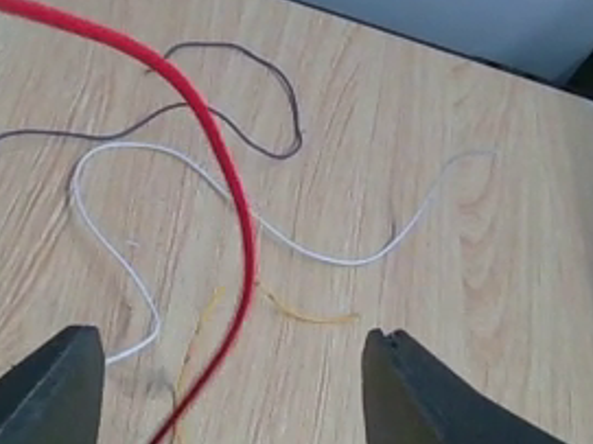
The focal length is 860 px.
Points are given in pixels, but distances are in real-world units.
**Question:** Calculate the distance from the point at (136, 294) to the point at (440, 14). Roughly is fine.
**Answer:** 38 cm

**Question:** Quick check: how far is the point at (497, 289) from the point at (554, 309)? Roughly is fine.
**Answer:** 3 cm

**Question:** How far back from the lens is the point at (554, 309)? Roughly is fine.
**Answer:** 45 cm

**Question:** What is the distance between the camera and the point at (189, 226)? Roughly is fine.
**Answer:** 40 cm

